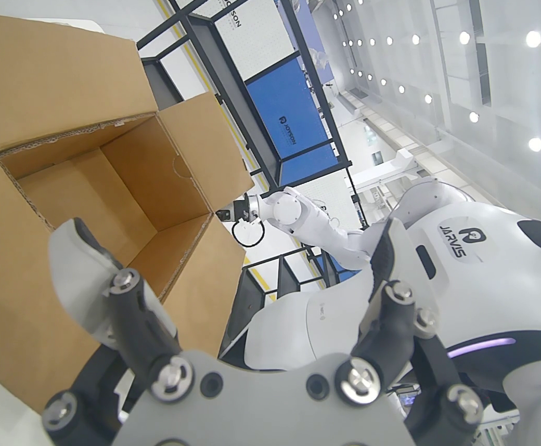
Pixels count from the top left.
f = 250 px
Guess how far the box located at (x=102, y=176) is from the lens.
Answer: 0.47 meters
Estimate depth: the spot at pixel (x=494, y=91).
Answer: 3.98 meters
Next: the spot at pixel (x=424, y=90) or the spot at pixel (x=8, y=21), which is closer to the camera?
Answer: The spot at pixel (x=8, y=21)
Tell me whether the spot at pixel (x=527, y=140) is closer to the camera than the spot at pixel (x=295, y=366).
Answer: No
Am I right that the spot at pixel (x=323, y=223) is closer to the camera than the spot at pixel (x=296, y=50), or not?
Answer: Yes
